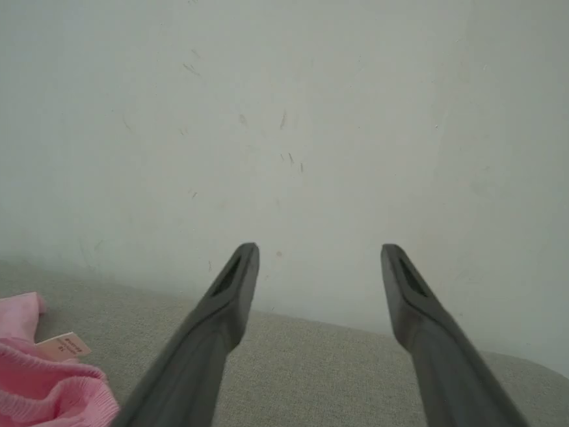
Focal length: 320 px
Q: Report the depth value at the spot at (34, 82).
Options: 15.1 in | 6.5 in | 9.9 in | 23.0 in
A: 23.0 in
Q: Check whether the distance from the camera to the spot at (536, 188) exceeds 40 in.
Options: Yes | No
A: No
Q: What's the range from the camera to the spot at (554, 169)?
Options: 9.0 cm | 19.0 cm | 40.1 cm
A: 40.1 cm
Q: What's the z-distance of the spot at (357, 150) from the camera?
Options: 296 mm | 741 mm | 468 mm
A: 468 mm
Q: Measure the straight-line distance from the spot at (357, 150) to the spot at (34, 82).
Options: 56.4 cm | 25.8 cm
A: 56.4 cm
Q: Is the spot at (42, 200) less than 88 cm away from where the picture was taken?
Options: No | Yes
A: Yes
